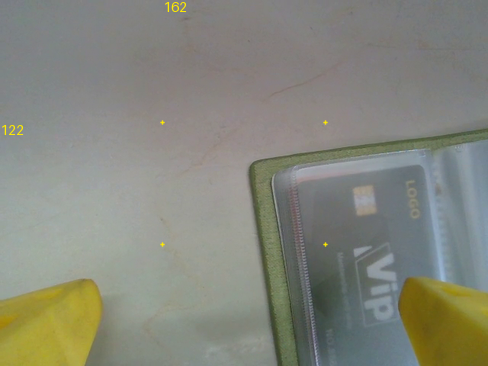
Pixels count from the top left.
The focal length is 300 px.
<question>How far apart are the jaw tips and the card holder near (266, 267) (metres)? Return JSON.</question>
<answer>{"estimate_m": 0.025}</answer>
